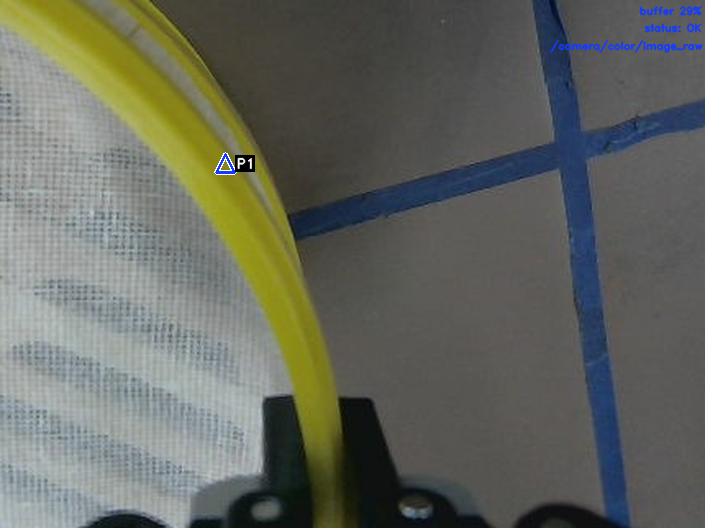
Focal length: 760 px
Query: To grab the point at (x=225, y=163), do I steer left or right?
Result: left
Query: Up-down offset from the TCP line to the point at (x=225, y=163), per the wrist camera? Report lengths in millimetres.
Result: up by 63
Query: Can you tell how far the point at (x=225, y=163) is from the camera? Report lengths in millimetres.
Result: 121
